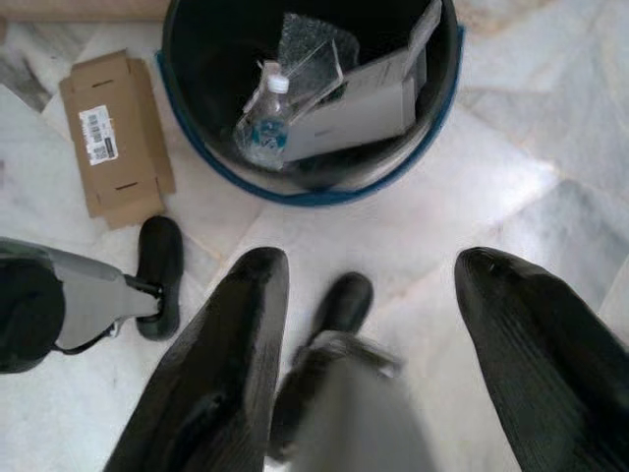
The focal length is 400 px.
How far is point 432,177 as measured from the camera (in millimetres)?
662

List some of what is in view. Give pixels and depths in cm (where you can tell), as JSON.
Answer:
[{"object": "flat grey box", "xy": [359, 114], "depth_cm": 48.5}, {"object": "rubbish bin", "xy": [313, 187]}, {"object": "plastic bottle", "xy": [260, 122], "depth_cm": 57.0}, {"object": "crumpled clear wrapper", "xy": [309, 49]}]

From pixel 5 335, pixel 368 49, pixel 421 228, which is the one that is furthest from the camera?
pixel 421 228

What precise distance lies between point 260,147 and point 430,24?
271 millimetres

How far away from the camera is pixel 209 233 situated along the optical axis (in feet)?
2.17

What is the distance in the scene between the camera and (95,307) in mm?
394

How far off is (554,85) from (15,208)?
3.123 ft

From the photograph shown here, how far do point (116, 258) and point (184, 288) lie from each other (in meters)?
0.13

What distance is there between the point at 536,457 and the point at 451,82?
0.41 m

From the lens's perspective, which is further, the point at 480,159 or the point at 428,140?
the point at 480,159

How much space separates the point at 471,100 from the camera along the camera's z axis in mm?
677

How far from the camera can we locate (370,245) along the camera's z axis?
0.65 metres

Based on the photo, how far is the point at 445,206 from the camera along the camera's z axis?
658mm

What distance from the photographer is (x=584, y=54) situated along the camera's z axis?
686 mm

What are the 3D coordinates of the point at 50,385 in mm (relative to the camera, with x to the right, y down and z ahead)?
(-433, 256, 648)

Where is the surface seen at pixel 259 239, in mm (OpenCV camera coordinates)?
(-90, 16, 657)

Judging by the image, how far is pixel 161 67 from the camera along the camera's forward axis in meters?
0.41

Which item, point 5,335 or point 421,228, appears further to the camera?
point 421,228
